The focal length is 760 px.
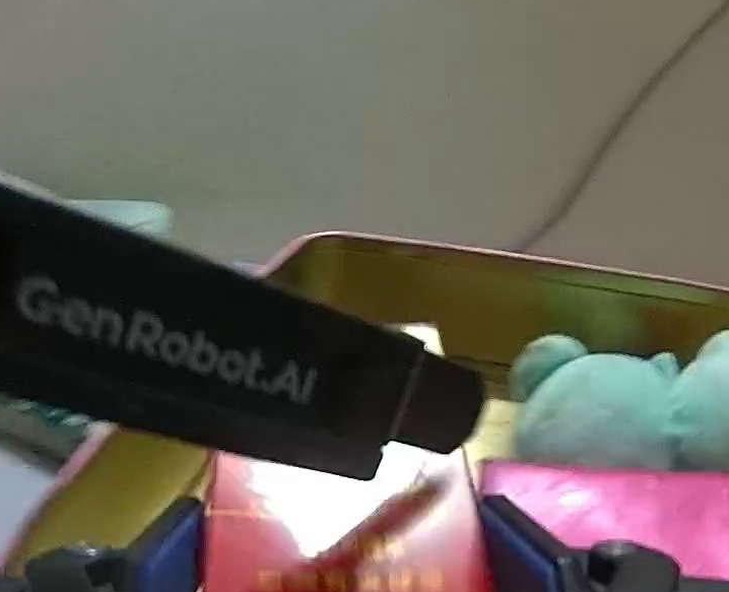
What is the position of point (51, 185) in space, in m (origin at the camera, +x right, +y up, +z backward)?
(-0.241, 0.088, -0.549)

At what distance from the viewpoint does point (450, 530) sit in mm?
128

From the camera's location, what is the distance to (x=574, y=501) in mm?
203

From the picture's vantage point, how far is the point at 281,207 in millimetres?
505

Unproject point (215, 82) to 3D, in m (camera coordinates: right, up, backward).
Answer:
(-0.097, 0.141, -0.481)

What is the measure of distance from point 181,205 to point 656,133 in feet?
1.051

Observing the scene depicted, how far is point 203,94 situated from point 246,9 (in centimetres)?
6.6

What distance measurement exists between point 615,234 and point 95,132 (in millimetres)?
365

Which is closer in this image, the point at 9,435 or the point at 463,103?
the point at 9,435

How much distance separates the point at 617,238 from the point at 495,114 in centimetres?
10.6

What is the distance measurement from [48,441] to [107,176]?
291 mm

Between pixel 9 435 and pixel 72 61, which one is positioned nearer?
pixel 9 435

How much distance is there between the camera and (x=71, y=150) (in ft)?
1.744

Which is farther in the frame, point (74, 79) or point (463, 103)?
point (74, 79)

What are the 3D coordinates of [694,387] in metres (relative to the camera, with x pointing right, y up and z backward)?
(0.117, -0.031, -0.250)

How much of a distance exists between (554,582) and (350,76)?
401mm

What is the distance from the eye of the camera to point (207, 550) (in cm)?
12.4

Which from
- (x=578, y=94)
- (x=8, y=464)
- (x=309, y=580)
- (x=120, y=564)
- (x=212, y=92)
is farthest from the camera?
(x=212, y=92)

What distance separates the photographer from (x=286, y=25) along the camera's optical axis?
0.454m

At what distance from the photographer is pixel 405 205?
480 millimetres

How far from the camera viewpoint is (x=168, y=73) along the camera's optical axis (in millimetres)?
488

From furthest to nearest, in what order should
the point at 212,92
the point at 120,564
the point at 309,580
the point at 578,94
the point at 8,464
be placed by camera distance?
1. the point at 212,92
2. the point at 578,94
3. the point at 8,464
4. the point at 309,580
5. the point at 120,564

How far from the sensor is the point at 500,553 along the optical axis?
0.390 feet
